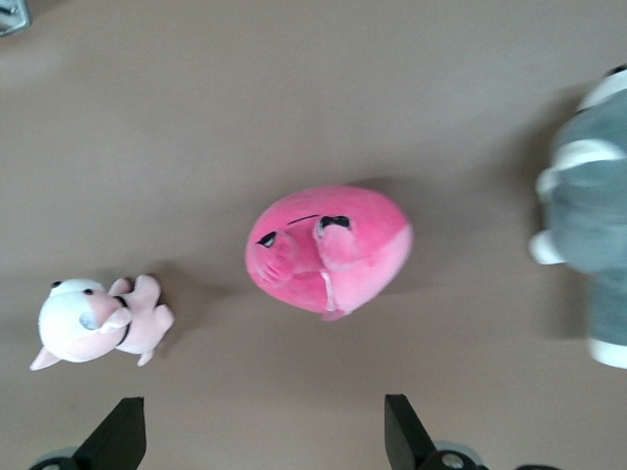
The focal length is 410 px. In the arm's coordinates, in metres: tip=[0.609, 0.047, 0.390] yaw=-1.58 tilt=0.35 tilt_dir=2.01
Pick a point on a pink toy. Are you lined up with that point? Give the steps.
Pink toy: pixel (328, 247)
Where the gripper would land: (353, 261)
Error right in the picture ≈ -0.021 m
Error up in the picture ≈ 0.012 m
Picture right, in the arm's axes = (cos(yaw), sin(yaw)) = (cos(-1.58), sin(-1.58)) = (-0.009, -1.000)
Picture up, in the arm's axes = (-sin(yaw), cos(yaw)) = (1.000, -0.009)
Move = error right × picture right + error up × picture up = -0.021 × (-0.009, -1.000) + 0.012 × (1.000, -0.009) = (0.012, 0.021) m
Target = tip + move = (0.609, 0.047) + (0.012, 0.021) = (0.621, 0.068) m
Length of the move = √(0.012² + 0.021²) = 0.024 m
Lined up (within 0.02 m)? 0.024 ≥ 0.02, so no
